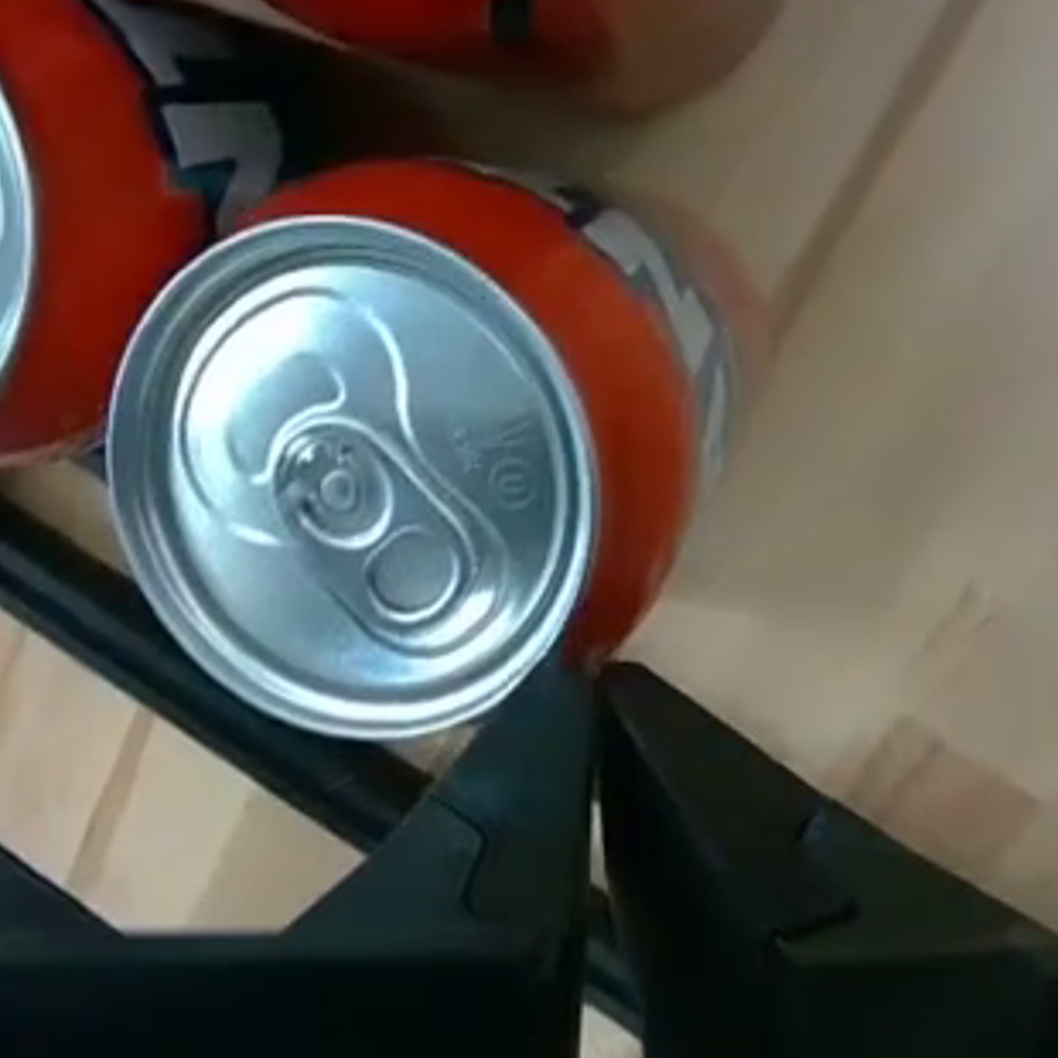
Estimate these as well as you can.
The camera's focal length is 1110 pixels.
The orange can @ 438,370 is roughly 6 cm across.
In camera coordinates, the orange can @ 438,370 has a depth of 11 cm.
